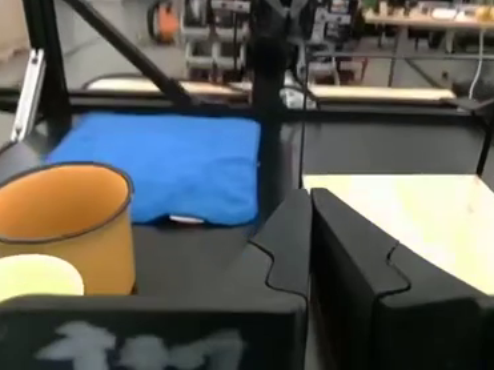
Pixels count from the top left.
Ignoring left-right and up-down, how far ahead of the fingers along the approach axis is the yellow mug at [55, 212]? Approximately 22.0 cm.
how far left-right is the yellow mug at [55, 212] relative to the hand That's 18.9 cm left.
how about the yellow mug at [55, 212], up or down from the gripper axis in the gripper cam? Shift down.
